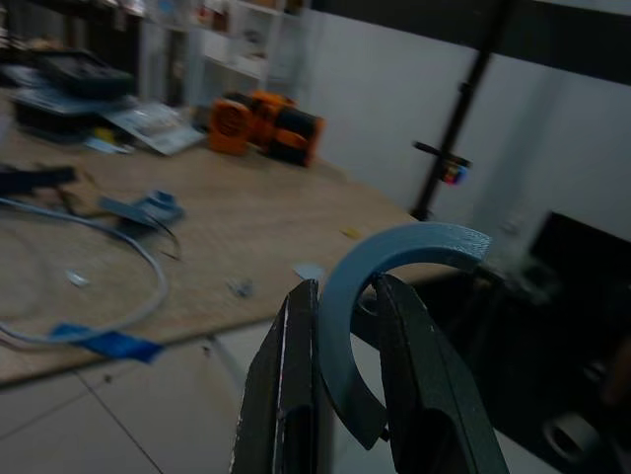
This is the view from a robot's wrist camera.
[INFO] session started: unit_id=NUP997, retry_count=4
> From this vantage point, how far off is the curved blue scrap seen at (394, 257)? Roughly is fine.
106mm, roughly.
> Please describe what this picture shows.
Two dark gripper fingers hold a curved, blue-grey, C-shaped piece in front of a cluttered table bearing a pale cable, blue items and orange-and-black objects, in a dimly lit room.
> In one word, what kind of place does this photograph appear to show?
Workshop
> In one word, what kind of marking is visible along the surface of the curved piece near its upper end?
Lines
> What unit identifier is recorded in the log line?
The recorded unit identifier is NUP997.
